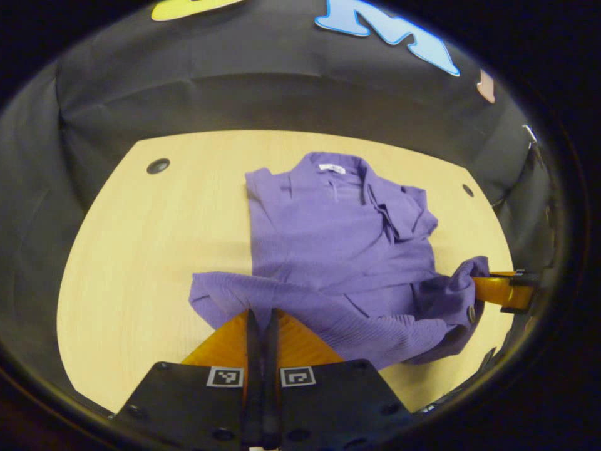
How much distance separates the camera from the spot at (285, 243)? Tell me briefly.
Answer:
Around 272 millimeters.
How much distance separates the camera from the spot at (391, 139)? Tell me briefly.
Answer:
Around 500 millimeters.
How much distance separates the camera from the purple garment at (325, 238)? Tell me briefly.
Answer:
Around 289 millimeters.
